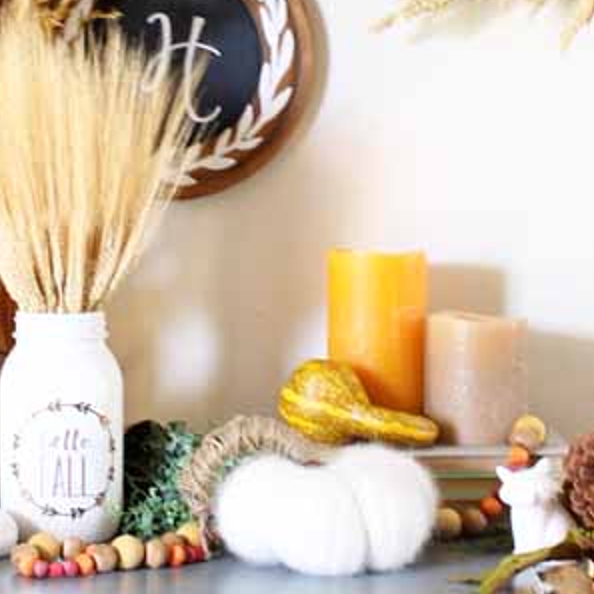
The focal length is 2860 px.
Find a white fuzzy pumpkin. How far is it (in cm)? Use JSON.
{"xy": [329, 511], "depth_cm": 218.9}
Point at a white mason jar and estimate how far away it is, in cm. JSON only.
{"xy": [63, 427], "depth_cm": 224.5}
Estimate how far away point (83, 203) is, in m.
2.232
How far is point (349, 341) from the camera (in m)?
2.394
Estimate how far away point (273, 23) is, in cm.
247.3
